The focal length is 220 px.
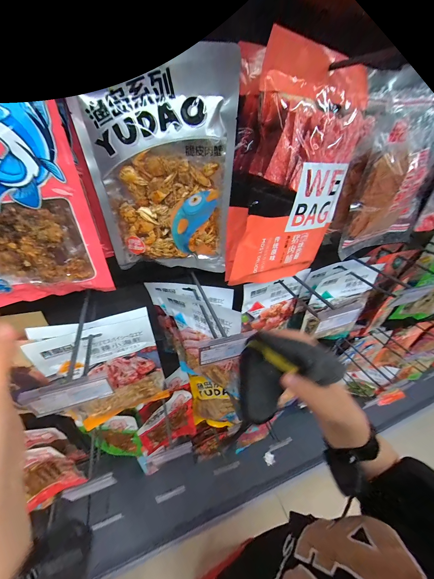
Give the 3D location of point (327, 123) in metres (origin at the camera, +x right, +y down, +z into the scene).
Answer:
(0.136, -0.202, 0.270)

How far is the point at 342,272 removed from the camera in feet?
1.685

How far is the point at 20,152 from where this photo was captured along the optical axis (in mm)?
186

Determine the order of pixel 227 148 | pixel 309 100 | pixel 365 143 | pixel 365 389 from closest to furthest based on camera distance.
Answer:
pixel 309 100 → pixel 227 148 → pixel 365 143 → pixel 365 389

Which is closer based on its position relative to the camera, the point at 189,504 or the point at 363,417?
the point at 363,417

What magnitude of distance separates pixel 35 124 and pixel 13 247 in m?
0.115

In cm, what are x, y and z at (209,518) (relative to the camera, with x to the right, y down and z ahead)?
(-3.0, 95.4, 91.8)

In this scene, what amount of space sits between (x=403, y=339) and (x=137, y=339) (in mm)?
996

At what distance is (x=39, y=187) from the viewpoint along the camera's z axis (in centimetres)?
20.4

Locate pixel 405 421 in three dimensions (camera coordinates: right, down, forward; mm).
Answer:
(1180, 825, 1383)

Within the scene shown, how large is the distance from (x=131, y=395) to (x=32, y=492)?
40.9 cm

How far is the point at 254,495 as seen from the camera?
970 millimetres

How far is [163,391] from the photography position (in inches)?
19.89

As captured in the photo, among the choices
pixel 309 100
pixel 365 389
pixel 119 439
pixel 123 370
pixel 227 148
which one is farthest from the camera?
pixel 365 389

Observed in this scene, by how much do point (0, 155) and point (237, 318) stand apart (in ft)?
1.083

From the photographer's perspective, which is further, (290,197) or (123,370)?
(123,370)

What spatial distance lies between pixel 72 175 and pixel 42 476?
73.2 centimetres

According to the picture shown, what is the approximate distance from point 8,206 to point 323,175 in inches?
14.08

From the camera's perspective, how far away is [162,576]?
2.823 feet

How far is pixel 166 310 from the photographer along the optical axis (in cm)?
48.2

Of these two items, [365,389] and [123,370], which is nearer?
[123,370]

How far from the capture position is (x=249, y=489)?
0.975 metres

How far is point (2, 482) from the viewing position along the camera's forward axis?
150 mm
